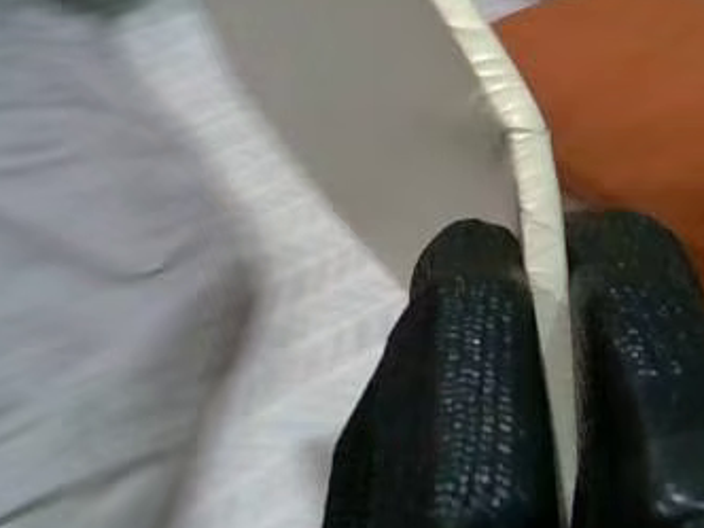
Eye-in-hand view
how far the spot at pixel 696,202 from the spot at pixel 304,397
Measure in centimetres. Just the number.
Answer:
24.5
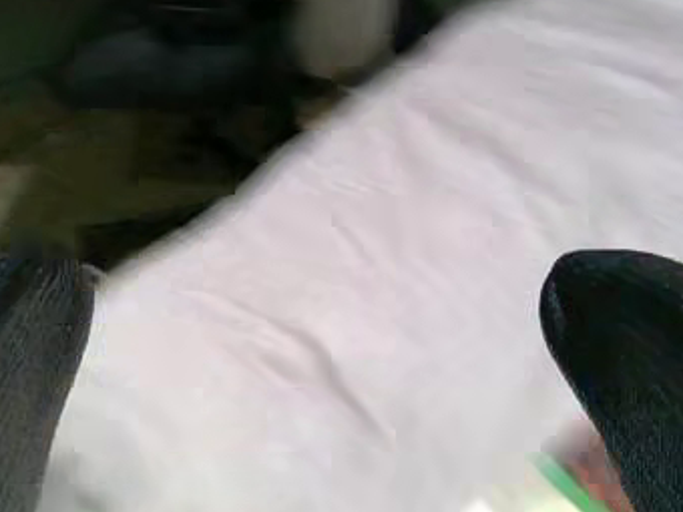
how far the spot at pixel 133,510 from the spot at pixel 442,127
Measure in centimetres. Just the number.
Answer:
35.8
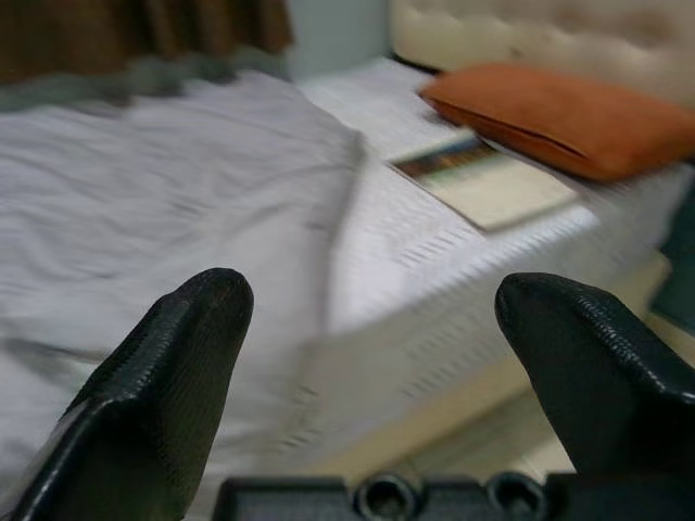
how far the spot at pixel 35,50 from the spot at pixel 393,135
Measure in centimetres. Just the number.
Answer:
81.2
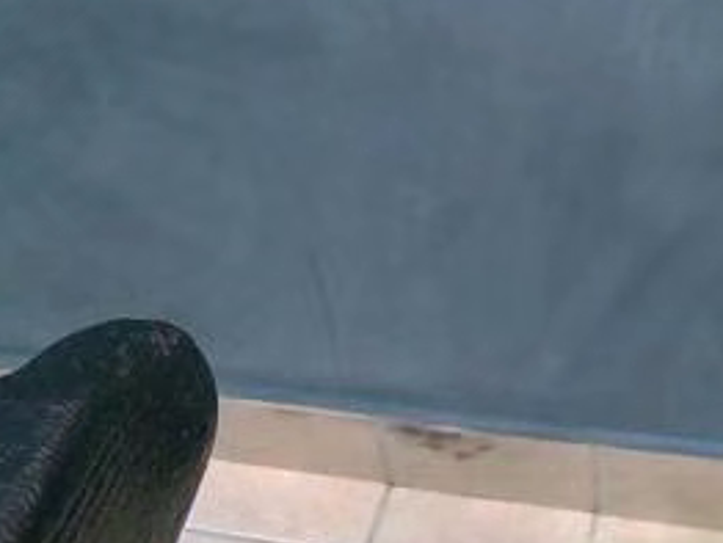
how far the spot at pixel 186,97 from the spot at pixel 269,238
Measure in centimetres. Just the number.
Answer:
12.7
